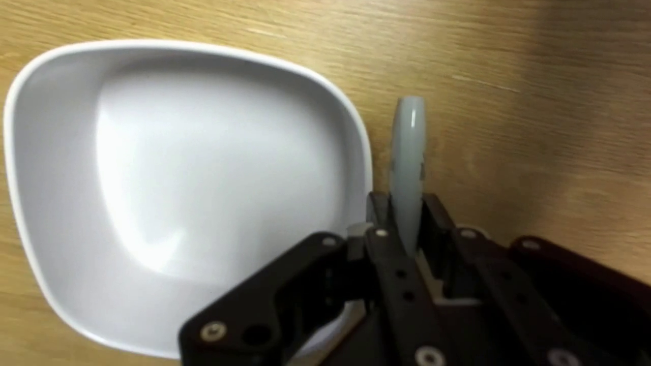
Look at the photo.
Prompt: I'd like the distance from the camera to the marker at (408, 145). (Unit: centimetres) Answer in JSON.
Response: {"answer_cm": 15.0}

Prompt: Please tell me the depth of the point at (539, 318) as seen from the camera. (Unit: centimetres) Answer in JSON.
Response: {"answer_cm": 8.0}

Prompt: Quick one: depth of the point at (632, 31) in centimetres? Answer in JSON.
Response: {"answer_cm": 21.1}

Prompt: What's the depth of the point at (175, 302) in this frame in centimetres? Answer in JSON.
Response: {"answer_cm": 24.6}

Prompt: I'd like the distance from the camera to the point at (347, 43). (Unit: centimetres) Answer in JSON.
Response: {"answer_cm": 21.6}

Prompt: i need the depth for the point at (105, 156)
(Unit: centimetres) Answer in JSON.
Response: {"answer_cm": 23.9}

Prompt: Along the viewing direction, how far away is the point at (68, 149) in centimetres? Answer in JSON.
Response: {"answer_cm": 21.2}

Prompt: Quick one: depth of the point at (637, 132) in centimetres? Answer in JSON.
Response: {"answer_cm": 23.2}

